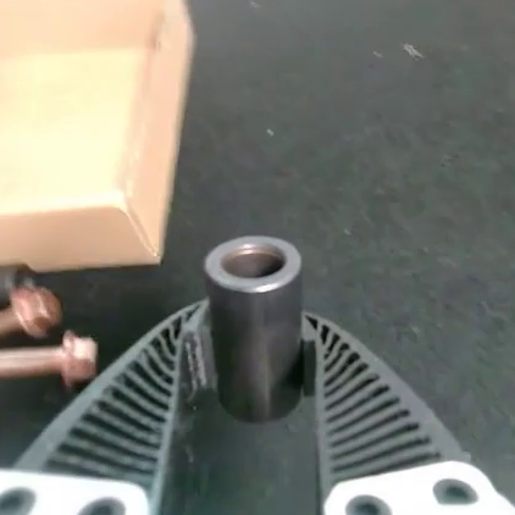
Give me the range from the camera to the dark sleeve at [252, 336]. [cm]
11.8 centimeters
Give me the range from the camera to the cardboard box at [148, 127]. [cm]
22.6 centimeters
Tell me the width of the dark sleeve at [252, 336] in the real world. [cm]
2.0 centimeters
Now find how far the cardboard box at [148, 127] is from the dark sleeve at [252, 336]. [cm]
13.6 centimeters
